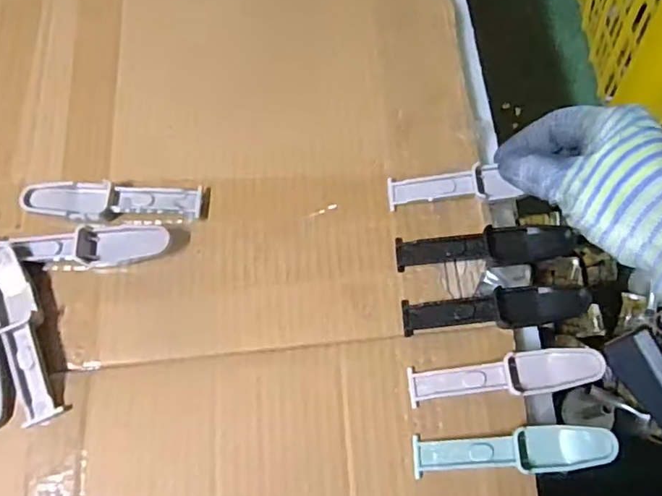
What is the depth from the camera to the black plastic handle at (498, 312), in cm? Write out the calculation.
Opposite edges: (401, 317), (594, 302)
Actual size across the line of sight: about 10.9 cm
Size in pixels = sqrt((594 - 401)^2 + (317 - 302)^2) = 194 px
Focal length: about 570 px
Depth = focal length * actual size / size in pixels = 570 * 10.9 / 194 = 32.0 cm
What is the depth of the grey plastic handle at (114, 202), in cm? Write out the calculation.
Opposite edges: (19, 202), (207, 202)
Actual size across the line of sight: about 11.3 cm
Size in pixels = 207 - 19 = 188 px
Depth = focal length * actual size / size in pixels = 570 * 11.3 / 188 = 34.3 cm
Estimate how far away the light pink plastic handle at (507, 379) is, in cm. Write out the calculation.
Opposite edges: (408, 384), (606, 365)
Actual size across the line of sight: about 10.7 cm
Size in pixels = sqrt((606 - 408)^2 + (384 - 365)^2) = 199 px
Depth = focal length * actual size / size in pixels = 570 * 10.7 / 199 = 30.6 cm
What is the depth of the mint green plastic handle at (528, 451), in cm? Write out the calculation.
Opposite edges: (412, 457), (618, 446)
Actual size across the line of sight: about 10.7 cm
Size in pixels = sqrt((618 - 412)^2 + (457 - 446)^2) = 206 px
Depth = focal length * actual size / size in pixels = 570 * 10.7 / 206 = 29.6 cm
